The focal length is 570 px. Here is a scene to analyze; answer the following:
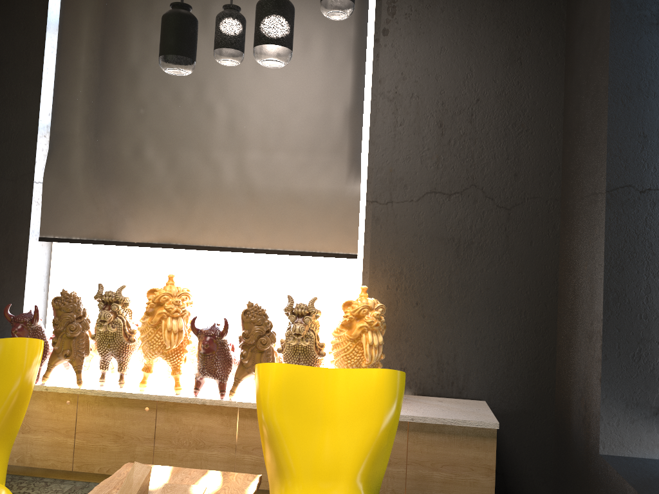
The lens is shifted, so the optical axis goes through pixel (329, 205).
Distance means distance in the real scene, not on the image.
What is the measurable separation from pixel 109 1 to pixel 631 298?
368cm

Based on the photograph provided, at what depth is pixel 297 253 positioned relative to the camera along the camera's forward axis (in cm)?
371

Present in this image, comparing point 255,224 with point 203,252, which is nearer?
point 255,224

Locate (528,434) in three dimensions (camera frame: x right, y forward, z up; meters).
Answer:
(1.15, 3.30, -1.32)

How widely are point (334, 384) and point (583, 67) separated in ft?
7.00

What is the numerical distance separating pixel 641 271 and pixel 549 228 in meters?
0.75

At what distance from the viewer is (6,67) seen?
13.1ft

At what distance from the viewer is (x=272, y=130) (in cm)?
378

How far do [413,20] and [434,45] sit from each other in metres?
0.20

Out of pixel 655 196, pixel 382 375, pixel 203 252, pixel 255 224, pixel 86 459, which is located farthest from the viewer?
pixel 203 252

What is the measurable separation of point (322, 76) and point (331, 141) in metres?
0.44

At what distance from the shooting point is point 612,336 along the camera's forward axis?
264cm

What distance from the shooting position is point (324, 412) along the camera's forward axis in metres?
2.37

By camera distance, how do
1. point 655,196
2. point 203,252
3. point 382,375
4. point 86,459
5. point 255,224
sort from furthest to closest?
point 203,252, point 255,224, point 86,459, point 655,196, point 382,375

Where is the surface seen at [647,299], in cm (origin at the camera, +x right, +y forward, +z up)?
(147, 264, -43)

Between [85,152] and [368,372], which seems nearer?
[368,372]

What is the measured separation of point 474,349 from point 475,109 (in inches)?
56.4

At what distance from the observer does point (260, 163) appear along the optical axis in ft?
12.4

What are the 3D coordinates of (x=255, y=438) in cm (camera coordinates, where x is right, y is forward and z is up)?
(-39, 305, -125)

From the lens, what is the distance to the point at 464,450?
2947 mm

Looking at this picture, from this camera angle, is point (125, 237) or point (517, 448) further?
point (125, 237)

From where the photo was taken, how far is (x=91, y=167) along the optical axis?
389 centimetres

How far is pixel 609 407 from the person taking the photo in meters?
2.62
